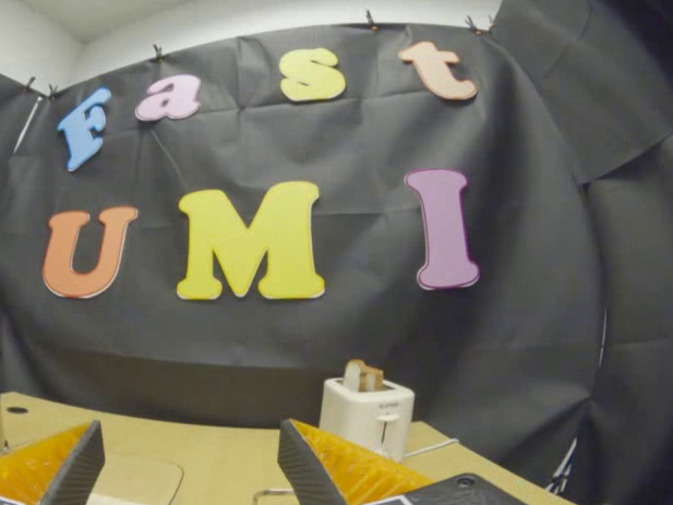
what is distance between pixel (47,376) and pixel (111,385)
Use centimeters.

It's about 24 cm.

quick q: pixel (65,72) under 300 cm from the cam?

yes

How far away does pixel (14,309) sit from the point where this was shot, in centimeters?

The camera is 72 cm from pixel (14,309).

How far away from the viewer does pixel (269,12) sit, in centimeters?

Around 156 cm.

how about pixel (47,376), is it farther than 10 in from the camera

yes

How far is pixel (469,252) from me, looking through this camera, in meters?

Around 0.82 m.

